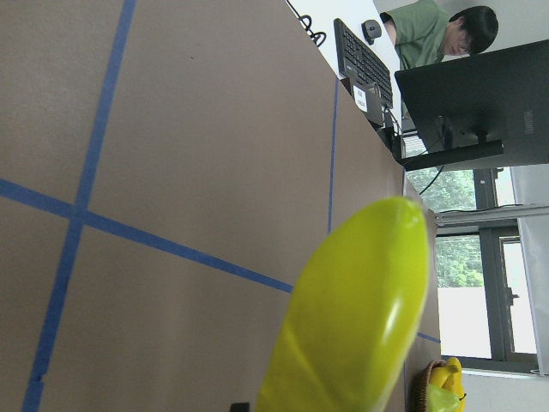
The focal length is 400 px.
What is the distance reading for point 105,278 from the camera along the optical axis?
0.933ft

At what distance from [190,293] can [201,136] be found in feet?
0.489

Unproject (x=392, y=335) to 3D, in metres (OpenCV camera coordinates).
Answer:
(0.040, 0.043, 0.135)

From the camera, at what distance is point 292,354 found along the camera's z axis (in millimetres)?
145

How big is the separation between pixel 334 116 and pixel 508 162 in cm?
78.6

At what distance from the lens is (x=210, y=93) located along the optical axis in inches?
15.91

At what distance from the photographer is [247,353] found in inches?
16.19

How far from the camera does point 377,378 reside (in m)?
0.130

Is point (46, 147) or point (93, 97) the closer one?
point (46, 147)

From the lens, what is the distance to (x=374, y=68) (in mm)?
1236

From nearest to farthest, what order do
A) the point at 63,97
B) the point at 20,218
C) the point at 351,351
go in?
the point at 351,351
the point at 20,218
the point at 63,97

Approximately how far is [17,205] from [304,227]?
1.194 ft

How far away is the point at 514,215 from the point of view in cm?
119.3

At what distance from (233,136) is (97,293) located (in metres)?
0.220

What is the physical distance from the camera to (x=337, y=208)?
2.126ft

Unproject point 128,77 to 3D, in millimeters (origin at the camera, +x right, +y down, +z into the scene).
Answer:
(-118, -104, 320)

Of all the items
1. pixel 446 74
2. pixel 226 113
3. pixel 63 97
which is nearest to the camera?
pixel 63 97

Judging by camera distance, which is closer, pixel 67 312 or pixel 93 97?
pixel 67 312

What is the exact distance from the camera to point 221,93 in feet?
1.380

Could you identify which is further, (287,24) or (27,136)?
(287,24)

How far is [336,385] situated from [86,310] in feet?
0.671

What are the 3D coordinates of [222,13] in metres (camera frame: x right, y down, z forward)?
(-0.057, -0.213, 0.437)

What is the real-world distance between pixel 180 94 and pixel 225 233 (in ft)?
0.456
